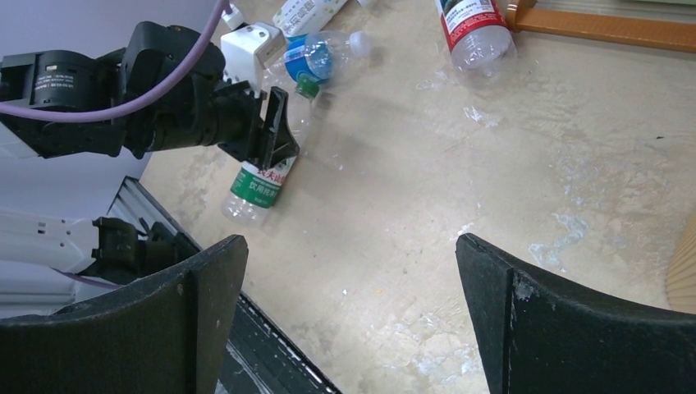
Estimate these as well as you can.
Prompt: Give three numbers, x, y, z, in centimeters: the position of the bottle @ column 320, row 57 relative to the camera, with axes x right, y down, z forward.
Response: -4.8, -20.3, 49.7

